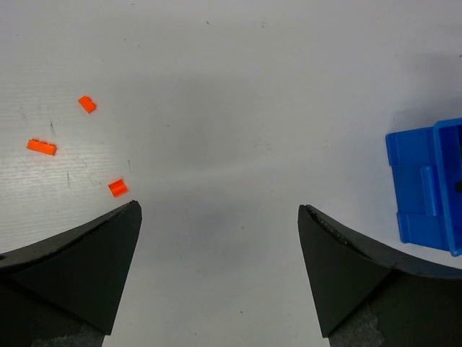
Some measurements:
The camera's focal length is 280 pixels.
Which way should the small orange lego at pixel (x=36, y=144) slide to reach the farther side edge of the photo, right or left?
Right.
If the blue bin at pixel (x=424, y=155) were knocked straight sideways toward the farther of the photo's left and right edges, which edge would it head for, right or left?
Left.
